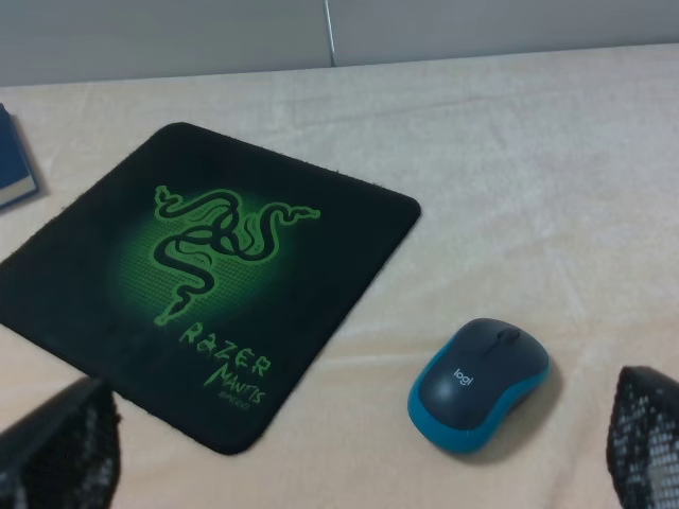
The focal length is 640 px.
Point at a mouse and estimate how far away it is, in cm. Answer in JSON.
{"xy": [480, 385], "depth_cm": 36.6}
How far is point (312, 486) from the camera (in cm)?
37.8
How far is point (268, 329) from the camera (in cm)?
45.5
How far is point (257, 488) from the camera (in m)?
0.381
